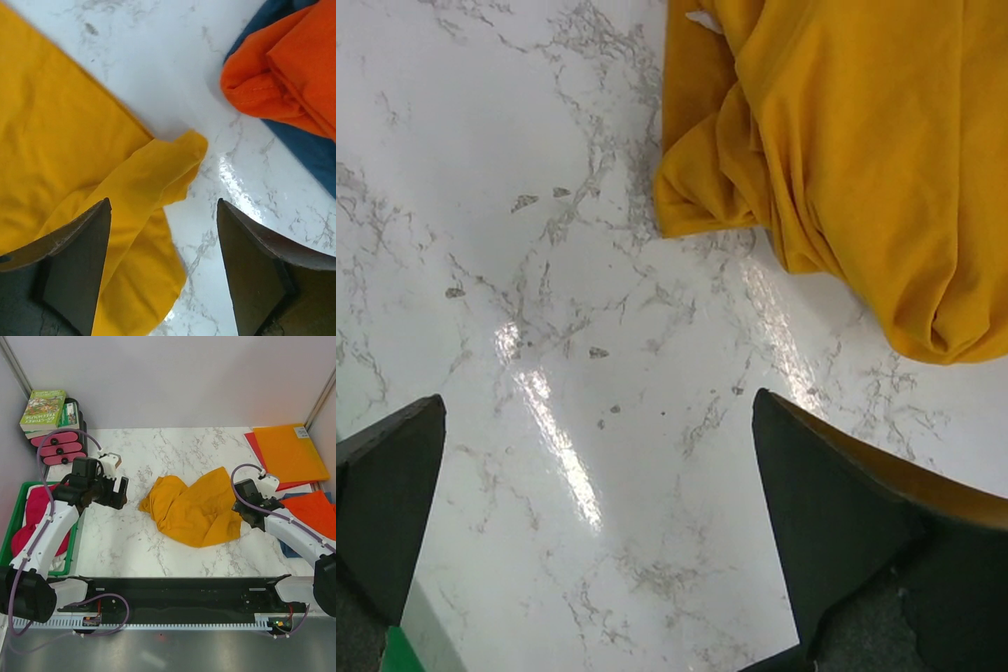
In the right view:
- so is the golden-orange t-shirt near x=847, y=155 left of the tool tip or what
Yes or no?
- No
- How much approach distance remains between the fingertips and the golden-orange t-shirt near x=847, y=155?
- Approx. 12.9 centimetres
